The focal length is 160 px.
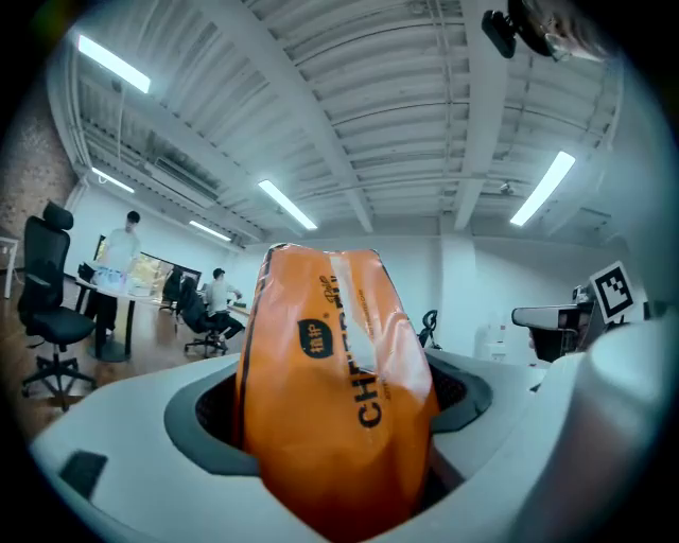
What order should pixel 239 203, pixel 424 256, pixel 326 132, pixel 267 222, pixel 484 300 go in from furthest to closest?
pixel 267 222, pixel 239 203, pixel 424 256, pixel 484 300, pixel 326 132

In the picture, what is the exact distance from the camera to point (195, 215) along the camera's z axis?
3.39 meters

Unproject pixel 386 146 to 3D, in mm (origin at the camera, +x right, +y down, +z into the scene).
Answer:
(555, -1459, 1569)

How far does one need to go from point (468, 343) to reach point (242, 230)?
5.38 meters

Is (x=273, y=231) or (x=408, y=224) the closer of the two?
(x=408, y=224)

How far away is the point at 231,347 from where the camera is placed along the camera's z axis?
245.7 cm

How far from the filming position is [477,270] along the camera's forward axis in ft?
6.69

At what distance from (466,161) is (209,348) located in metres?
4.46

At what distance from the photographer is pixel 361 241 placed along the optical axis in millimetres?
3112

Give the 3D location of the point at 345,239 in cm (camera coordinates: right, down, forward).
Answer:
(12.3, -65.8, 327.2)

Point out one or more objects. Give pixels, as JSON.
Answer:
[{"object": "pack", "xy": [334, 383]}]

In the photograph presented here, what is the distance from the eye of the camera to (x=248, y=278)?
4229mm

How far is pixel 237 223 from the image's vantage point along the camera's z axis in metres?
3.75

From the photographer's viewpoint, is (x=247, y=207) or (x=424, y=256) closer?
(x=424, y=256)

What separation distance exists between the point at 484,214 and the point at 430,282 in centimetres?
150.9

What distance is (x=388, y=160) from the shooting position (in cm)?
175.5

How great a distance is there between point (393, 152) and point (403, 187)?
0.61m

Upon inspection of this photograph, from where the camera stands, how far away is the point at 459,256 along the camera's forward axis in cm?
213.9
